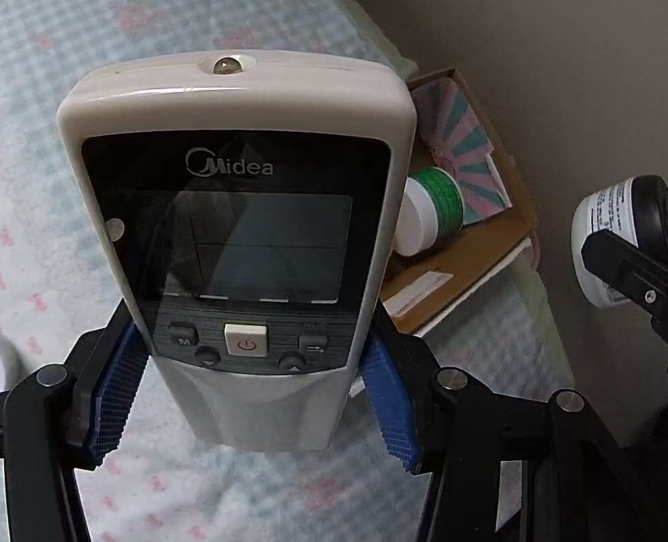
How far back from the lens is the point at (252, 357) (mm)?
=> 101 millimetres
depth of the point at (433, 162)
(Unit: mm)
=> 435 millimetres
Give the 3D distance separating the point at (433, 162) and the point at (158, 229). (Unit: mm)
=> 403 millimetres
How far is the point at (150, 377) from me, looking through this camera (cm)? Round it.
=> 32 centimetres
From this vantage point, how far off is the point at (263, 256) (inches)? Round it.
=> 3 inches
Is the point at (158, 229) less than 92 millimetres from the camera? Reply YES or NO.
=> YES
